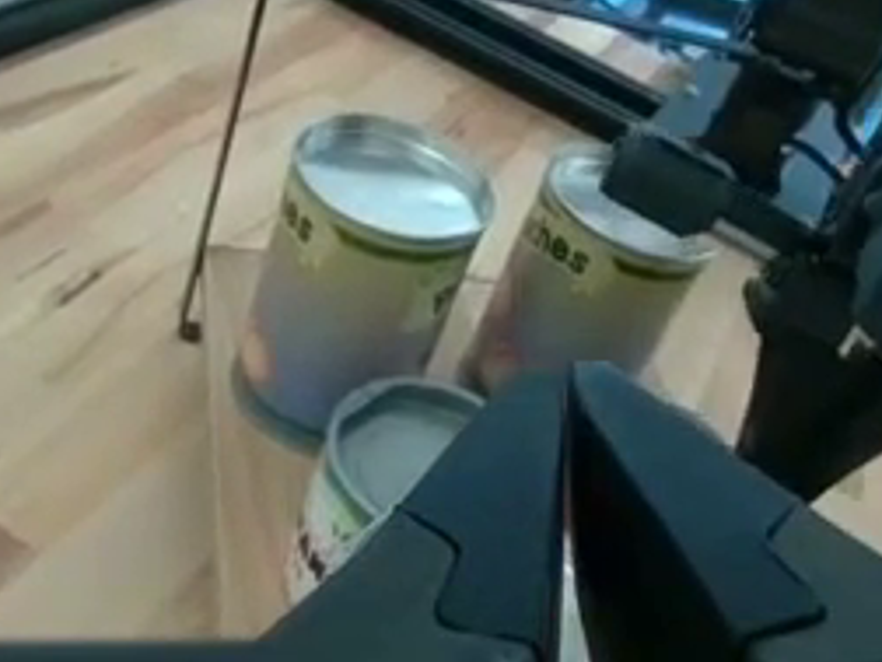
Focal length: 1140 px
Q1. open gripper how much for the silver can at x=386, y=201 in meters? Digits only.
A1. 0.059

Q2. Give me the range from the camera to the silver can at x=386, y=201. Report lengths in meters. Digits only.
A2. 0.356

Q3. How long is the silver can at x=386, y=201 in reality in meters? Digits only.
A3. 0.111

